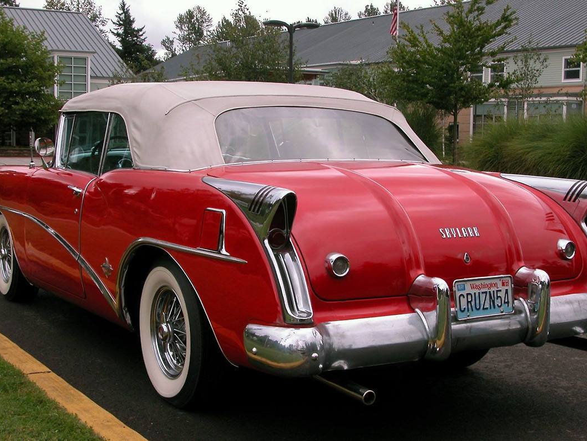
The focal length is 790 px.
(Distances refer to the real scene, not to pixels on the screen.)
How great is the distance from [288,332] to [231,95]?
2.02 metres

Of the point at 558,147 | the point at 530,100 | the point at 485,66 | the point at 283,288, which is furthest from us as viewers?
the point at 530,100

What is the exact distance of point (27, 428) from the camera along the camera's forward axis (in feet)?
11.5

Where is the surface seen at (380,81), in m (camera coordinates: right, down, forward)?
(3.14, -5.03, 28.47)

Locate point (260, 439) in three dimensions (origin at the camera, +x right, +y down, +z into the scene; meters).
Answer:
(-0.15, 1.01, 3.64)

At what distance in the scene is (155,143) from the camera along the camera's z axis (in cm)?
451

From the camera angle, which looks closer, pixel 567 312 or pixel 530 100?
pixel 567 312

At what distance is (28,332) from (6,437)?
2.24 meters

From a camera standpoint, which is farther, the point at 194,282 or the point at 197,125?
the point at 197,125

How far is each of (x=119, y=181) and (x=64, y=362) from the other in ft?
4.09

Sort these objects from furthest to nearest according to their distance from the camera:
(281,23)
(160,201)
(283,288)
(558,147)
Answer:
1. (281,23)
2. (558,147)
3. (160,201)
4. (283,288)

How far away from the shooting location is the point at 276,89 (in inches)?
195

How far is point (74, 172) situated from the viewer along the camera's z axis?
519cm

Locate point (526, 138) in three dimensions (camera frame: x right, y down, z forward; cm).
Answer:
(541, -191, 1829)

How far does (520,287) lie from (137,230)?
76.6 inches

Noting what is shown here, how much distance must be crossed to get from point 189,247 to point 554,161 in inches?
568

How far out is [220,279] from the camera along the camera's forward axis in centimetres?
348

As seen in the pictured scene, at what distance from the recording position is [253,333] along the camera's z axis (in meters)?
3.25

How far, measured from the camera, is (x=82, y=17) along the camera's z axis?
52048 millimetres

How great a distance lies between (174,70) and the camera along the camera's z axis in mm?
68864

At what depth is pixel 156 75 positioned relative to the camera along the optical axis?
37899 mm

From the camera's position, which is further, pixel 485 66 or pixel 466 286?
pixel 485 66

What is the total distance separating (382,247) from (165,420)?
1394 mm
